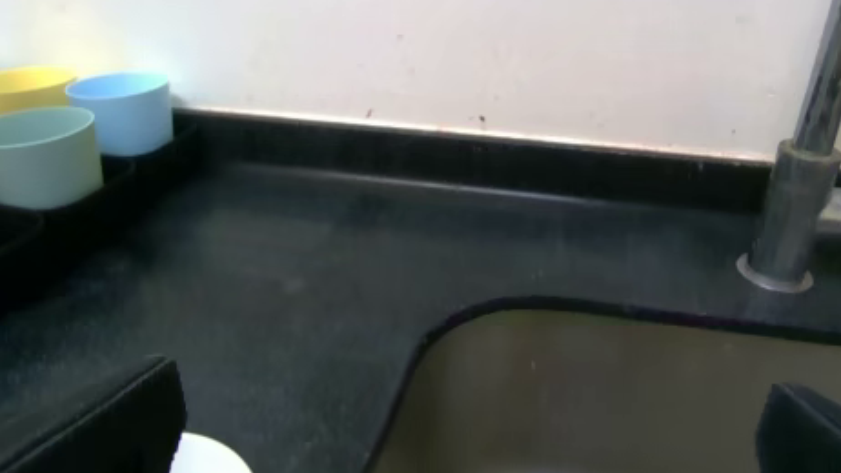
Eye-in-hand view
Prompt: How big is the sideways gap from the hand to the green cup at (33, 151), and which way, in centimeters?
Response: That's 29.1 cm to the left.

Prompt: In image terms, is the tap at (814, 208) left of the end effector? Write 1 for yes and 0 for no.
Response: 0

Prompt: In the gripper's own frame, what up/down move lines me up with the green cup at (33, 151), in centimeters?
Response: You'd move 8.6 cm down.

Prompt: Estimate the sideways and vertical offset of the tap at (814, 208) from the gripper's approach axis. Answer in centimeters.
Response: Move 21.6 cm to the right and 11.5 cm down.

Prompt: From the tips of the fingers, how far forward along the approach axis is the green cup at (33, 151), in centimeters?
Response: 27.5 cm in the pointing direction.

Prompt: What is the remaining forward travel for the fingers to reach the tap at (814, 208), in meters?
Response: About 0.261 m, forward only.

